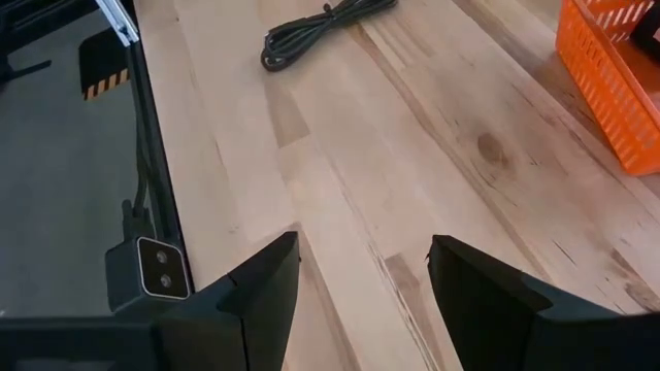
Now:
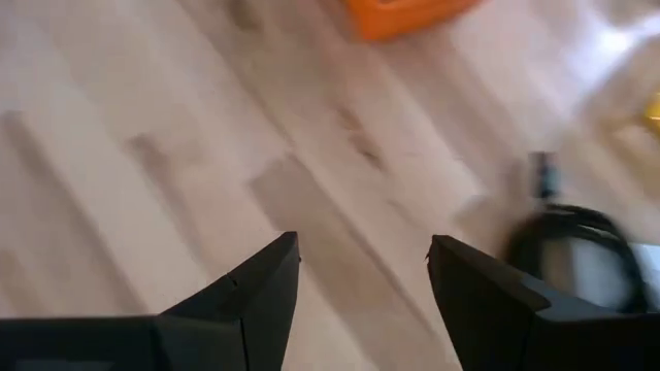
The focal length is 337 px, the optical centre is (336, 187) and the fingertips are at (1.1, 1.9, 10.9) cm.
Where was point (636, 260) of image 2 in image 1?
out of view
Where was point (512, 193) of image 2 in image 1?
out of view
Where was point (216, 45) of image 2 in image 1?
[466, 177]
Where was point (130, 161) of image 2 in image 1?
[385, 280]
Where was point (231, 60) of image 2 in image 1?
[481, 191]
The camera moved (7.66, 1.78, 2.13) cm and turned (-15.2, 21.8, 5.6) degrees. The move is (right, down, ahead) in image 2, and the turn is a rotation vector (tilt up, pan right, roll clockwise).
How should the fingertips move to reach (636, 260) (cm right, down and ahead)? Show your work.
Same point in image 1: out of view, so can't triangulate
Depth by eye ≈ 22.6 cm
Right of the camera ≈ 20.4 cm
Down from the camera ≈ 4.9 cm
From the fingertips = (right, down, depth) − fingertips = (20.4, 4.9, 22.6) − (1.1, 1.9, 10.9) = (19.3, 3.0, 11.7) cm
Is that point where the fingertips would close? no
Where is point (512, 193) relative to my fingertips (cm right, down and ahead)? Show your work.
Same point in image 1: out of view, so can't triangulate
Depth by eye ≈ 24.2 cm
Right of the camera = (x − centre x) × depth ÷ focal length = (512 − 336) × 24.2 ÷ 337 = 12.6 cm
Down from the camera = (y − centre y) × depth ÷ focal length = (193 − 187) × 24.2 ÷ 337 = 0.4 cm
From the fingertips = (right, down, depth) − fingertips = (12.6, 0.4, 24.2) − (1.1, 1.9, 10.9) = (11.5, -1.5, 13.3) cm
Is that point where the fingertips would close? no
